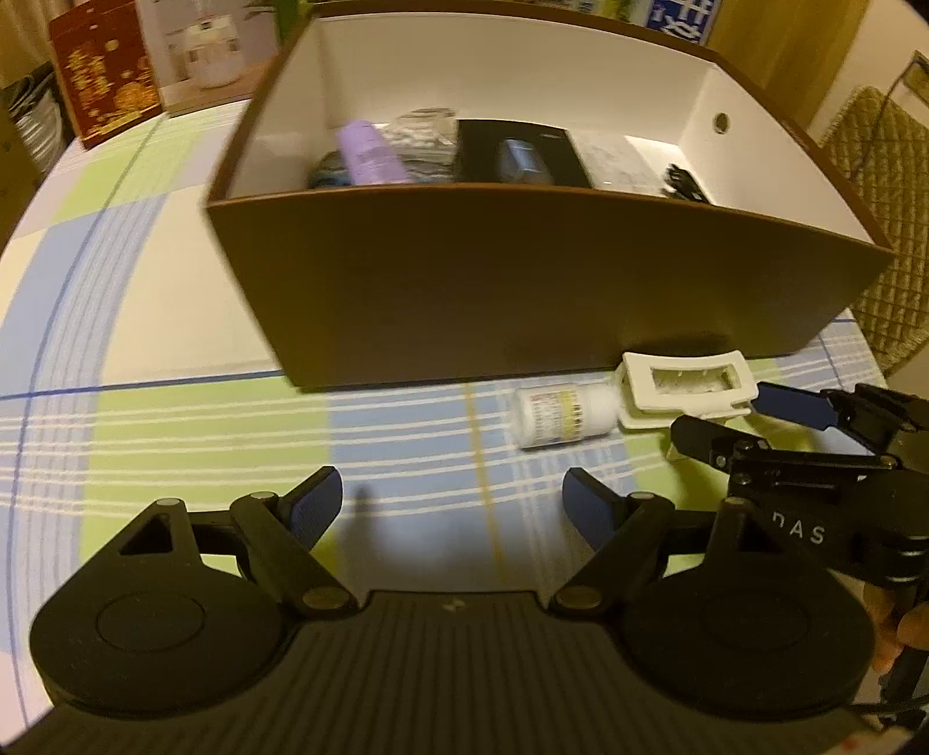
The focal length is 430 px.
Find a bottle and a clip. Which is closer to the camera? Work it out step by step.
Bottle: pixel (558, 419), depth ≈ 18.7 cm
Clip: pixel (686, 387), depth ≈ 21.0 cm
Depths: 18.7 < 21.0
Closer: bottle
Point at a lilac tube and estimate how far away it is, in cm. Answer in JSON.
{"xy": [372, 154], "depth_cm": 23.0}
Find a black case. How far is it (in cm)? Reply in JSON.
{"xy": [520, 154], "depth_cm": 23.8}
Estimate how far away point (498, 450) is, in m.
0.203
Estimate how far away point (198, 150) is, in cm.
30.1
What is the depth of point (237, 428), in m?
0.196
